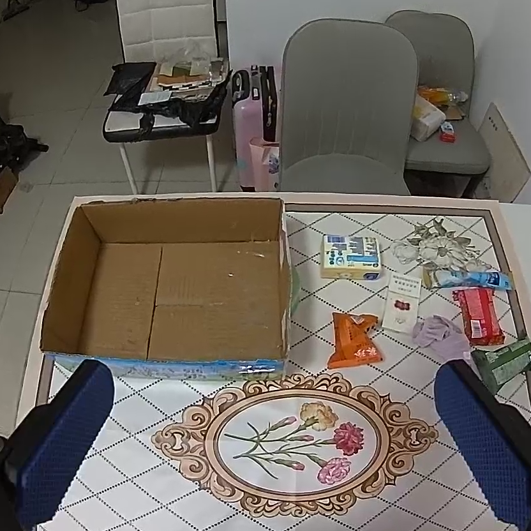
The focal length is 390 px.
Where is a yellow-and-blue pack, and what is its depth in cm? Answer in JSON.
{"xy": [350, 256], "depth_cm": 60.8}
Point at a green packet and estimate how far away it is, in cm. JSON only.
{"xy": [505, 361], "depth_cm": 51.4}
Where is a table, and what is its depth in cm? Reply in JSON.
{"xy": [141, 451], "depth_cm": 48.0}
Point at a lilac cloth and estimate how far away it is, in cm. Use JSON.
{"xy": [441, 336], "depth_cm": 57.8}
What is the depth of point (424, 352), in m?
0.56
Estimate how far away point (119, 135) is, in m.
1.28
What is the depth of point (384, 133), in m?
1.10
